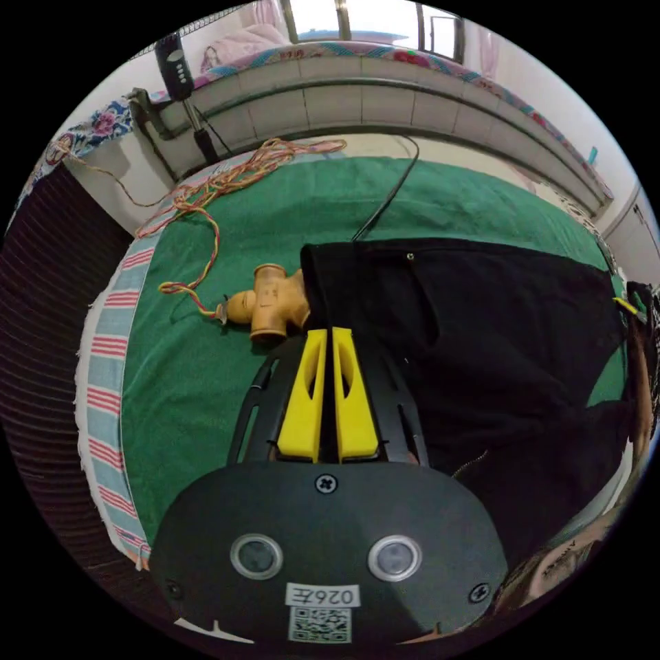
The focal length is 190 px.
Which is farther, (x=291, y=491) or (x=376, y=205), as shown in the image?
(x=376, y=205)

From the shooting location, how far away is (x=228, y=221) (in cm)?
24.6

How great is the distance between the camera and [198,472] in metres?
0.158

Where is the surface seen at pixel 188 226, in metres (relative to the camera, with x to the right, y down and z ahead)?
(-0.254, -0.192, 0.250)

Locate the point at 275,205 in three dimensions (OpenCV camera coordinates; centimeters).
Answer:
(-8.6, -19.7, 24.6)

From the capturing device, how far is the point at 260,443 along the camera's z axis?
0.202ft

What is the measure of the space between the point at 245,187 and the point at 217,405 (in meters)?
0.346

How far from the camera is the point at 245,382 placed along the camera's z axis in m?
0.186

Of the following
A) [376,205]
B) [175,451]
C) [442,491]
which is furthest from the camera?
[376,205]

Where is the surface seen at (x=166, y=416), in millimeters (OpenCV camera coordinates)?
(-209, 102, 177)

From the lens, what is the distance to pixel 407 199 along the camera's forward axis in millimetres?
235

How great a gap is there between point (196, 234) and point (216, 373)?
235 mm

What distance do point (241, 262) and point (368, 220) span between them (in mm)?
180

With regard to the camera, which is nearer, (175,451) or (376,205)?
(175,451)

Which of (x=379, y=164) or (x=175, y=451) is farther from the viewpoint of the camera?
(x=379, y=164)

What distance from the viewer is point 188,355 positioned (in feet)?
0.646

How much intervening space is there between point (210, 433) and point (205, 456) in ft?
0.098

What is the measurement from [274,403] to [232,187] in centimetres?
37.3

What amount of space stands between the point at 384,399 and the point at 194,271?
296 millimetres

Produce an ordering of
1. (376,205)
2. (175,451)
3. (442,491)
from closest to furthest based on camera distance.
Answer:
(442,491)
(175,451)
(376,205)

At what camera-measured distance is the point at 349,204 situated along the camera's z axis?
23.7 centimetres

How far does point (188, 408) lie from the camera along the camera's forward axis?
179 millimetres

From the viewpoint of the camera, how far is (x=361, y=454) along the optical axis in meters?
0.061
